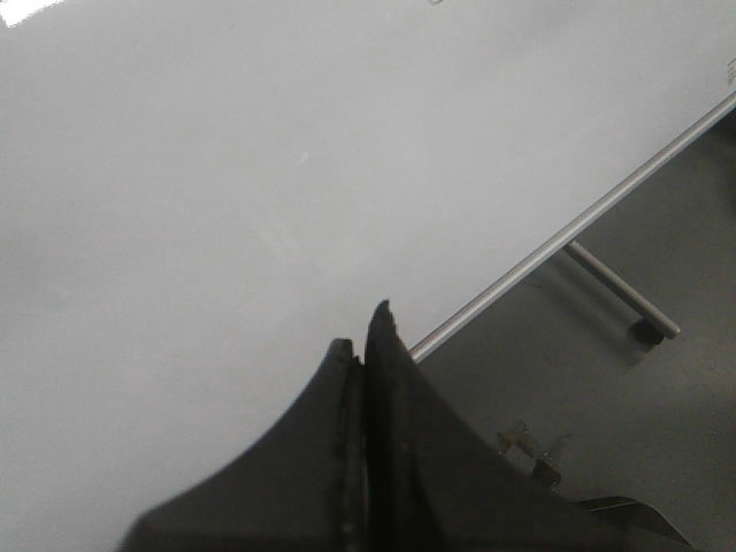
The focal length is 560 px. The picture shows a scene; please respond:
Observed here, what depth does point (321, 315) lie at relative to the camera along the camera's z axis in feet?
1.374

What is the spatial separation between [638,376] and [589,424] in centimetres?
15.8

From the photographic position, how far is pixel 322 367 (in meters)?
0.112

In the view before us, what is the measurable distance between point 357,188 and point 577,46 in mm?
231

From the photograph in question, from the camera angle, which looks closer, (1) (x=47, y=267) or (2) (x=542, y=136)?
(1) (x=47, y=267)

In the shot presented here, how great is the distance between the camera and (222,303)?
0.375 m

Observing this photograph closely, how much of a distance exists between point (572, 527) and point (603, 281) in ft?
4.046

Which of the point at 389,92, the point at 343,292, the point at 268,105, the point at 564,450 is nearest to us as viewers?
the point at 268,105

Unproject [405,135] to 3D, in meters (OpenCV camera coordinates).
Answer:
(0.026, -0.083, 0.407)

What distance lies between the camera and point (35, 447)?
13.34 inches

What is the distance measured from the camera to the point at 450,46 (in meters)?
0.404

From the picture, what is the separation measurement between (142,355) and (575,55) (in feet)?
1.331

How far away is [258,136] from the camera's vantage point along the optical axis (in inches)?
13.87

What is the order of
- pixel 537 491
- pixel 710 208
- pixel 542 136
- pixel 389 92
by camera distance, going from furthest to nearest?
1. pixel 710 208
2. pixel 542 136
3. pixel 389 92
4. pixel 537 491

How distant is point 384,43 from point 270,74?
0.273 feet

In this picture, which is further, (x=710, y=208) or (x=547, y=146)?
(x=710, y=208)

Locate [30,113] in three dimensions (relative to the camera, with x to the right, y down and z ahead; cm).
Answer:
(-17.0, -6.9, 28.6)

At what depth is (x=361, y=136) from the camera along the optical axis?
390 mm

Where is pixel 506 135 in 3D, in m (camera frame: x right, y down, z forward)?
(0.112, -0.094, 0.459)

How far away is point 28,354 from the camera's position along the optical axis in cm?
32.2

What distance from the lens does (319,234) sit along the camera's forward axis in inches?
15.60

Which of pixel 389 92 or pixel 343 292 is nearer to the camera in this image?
pixel 389 92
